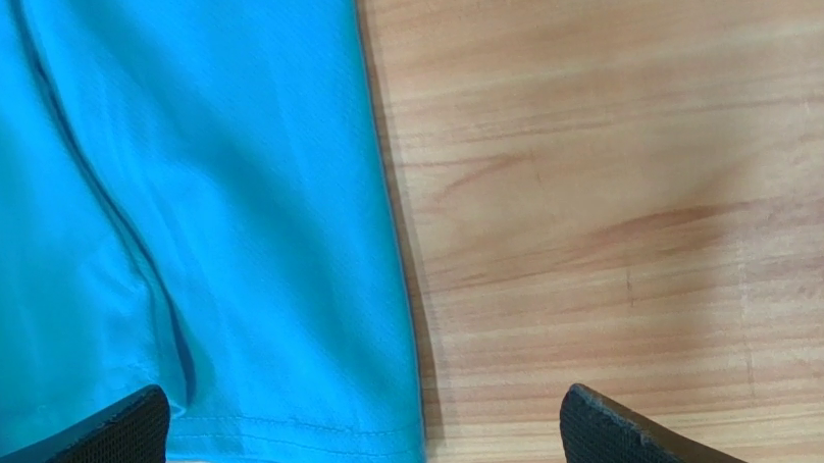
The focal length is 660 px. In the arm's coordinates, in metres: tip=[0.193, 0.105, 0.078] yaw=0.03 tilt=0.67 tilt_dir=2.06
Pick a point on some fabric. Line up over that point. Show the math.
Fabric: pixel (114, 97)
Going straight down, the gripper lands at: (441, 312)
Error right in the image ≈ -0.115 m
Error up in the image ≈ 0.067 m
Image right, in the arm's axes = (cos(yaw), sin(yaw)) = (cos(0.03), sin(0.03)) = (1.000, 0.030)
Image up, in the arm's axes = (-sin(yaw), cos(yaw)) = (-0.030, 1.000)
Move = error right × image right + error up × image up = -0.115 × (1.000, 0.030) + 0.067 × (-0.030, 1.000) = (-0.117, 0.064) m
New position = tip + move = (0.193, 0.105) + (-0.117, 0.064) = (0.076, 0.169) m
Distance to move = √((-0.117)² + 0.064²) = 0.133 m
Lined up before moving (within 0.02 m)? 0.133 ≥ 0.02, so no
